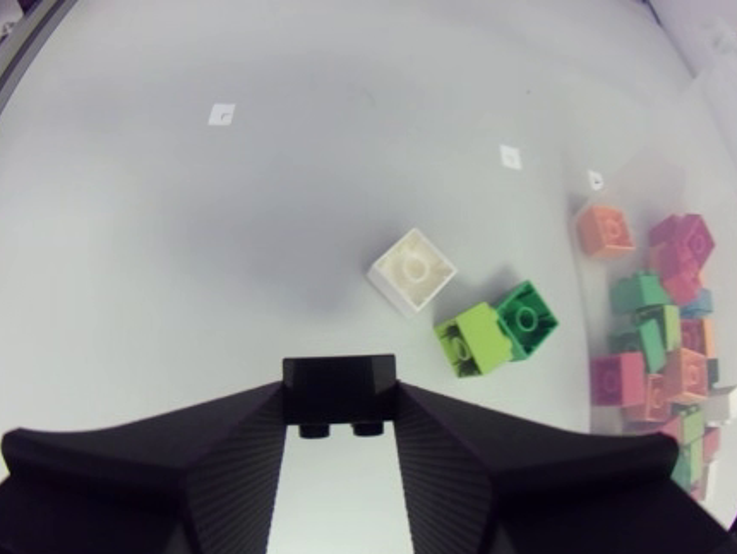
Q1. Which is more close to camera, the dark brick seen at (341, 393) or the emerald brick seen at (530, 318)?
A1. The dark brick, by the look of it.

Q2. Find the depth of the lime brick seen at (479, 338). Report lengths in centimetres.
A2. About 17.6 cm from the camera.

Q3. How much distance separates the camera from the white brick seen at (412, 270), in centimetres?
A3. The camera is 19.1 cm from the white brick seen at (412, 270).

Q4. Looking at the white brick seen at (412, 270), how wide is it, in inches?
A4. roughly 1.4 in

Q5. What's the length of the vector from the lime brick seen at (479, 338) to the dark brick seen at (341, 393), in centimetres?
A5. 9.9 cm

